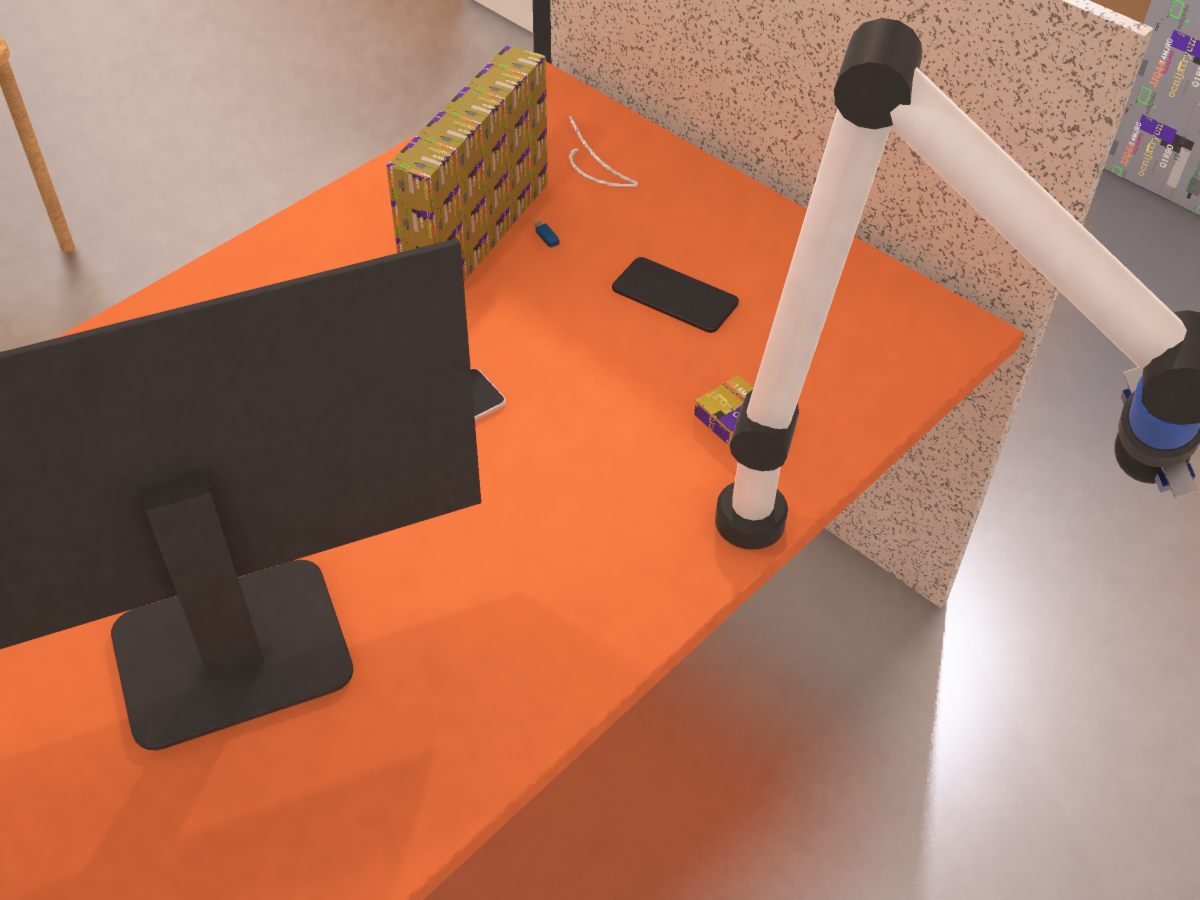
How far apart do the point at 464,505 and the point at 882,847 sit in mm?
929

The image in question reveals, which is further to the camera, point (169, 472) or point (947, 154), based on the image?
point (169, 472)

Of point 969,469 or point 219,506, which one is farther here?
point 969,469

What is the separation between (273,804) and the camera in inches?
50.45

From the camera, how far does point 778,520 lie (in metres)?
1.47

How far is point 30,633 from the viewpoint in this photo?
1.25 m

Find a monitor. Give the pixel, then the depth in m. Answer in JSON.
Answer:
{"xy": [231, 478], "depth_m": 1.204}

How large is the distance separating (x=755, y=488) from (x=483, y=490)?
31.3 cm

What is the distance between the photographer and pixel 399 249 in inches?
66.38

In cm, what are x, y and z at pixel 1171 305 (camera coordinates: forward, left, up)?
(267.8, -112.4, 28.4)

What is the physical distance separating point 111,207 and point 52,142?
11.16 inches

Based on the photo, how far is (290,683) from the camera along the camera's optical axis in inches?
53.40

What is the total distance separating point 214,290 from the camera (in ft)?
5.73

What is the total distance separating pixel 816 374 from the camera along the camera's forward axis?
5.460 ft

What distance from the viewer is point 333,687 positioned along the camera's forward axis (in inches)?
53.35

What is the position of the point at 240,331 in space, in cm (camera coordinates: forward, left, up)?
(108.9, 28.7, 9.5)

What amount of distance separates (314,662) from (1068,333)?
177.9cm

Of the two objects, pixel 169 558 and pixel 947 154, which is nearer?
pixel 947 154

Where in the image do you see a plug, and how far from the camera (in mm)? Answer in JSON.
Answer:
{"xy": [546, 234], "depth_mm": 1814}
